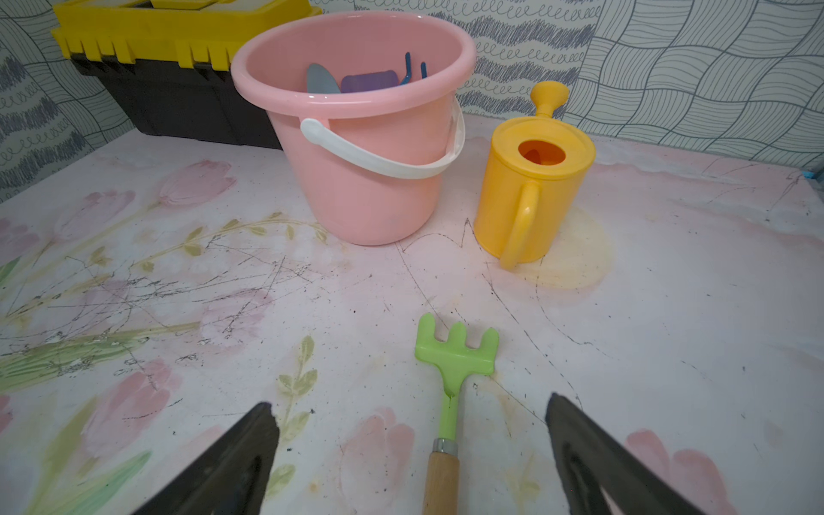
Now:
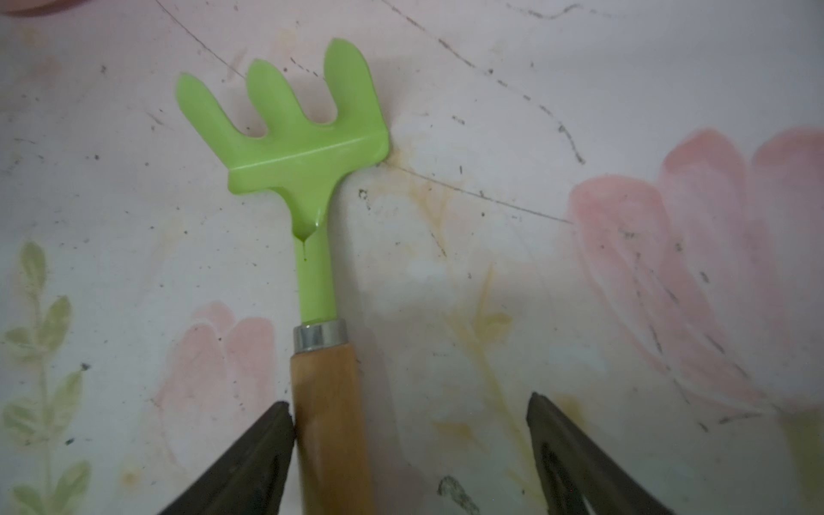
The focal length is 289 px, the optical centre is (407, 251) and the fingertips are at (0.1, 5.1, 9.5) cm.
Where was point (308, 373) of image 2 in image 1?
[439, 464]
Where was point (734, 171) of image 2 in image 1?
[663, 459]
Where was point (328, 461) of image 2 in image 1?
out of view
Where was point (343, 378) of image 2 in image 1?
[454, 476]
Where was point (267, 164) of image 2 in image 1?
[436, 352]
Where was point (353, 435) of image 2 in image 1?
[451, 511]
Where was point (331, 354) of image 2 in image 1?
[452, 459]
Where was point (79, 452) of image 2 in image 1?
[292, 458]
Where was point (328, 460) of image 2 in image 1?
out of view
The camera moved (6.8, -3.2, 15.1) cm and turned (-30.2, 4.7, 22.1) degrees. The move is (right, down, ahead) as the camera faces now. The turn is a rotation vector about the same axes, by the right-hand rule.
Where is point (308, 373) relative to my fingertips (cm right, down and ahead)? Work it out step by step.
Same point in image 1: (439, 464)
Lens distortion: small
Corrected for the turn = (439, 464) rotated by (30.2, -4.7, -22.1) degrees = (448, 267)
Parallax in x = 448 - 308 = 140 px
Pixels from centre = 448 - 407 = 41 px
Depth = (focal length * move right - pixels from centre * move ahead) / parallax = (289 * 6.8 - 41 * 15.1) / 140 = (1965.2 - 619.1) / 140 = 1346.1 / 140 = 9.6 cm
Right of the camera ≈ -3.3 cm
Down from the camera ≈ 3.8 cm
Offset = (right, down, depth) - fingertips = (-3.3, 3.8, 9.6) - (0.1, 5.1, 9.5) = (-3.4, -1.3, 0.1) cm
Would the fingertips close on that exact spot? maybe
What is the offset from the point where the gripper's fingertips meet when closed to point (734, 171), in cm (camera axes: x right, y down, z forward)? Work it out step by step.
Same point in image 1: (663, 459)
Lens distortion: small
Corrected for the turn = (663, 459) rotated by (30.2, -4.7, -22.1) degrees = (620, 194)
Parallax in x = 620 - 734 = -114 px
Pixels from centre = 620 - 407 = 213 px
Depth = (focal length * move right - pixels from centre * move ahead) / parallax = (289 * 6.8 - 213 * 15.1) / (-114) = (1965.2 - 3216.3) / (-114) = -1251.1 / (-114) = 11.0 cm
Right of the camera ≈ 12.5 cm
Down from the camera ≈ -2.8 cm
Offset = (right, down, depth) - fingertips = (12.5, -2.8, 11.0) - (0.1, 5.1, 9.5) = (12.4, -7.9, 1.5) cm
Would the fingertips close on that exact spot? no
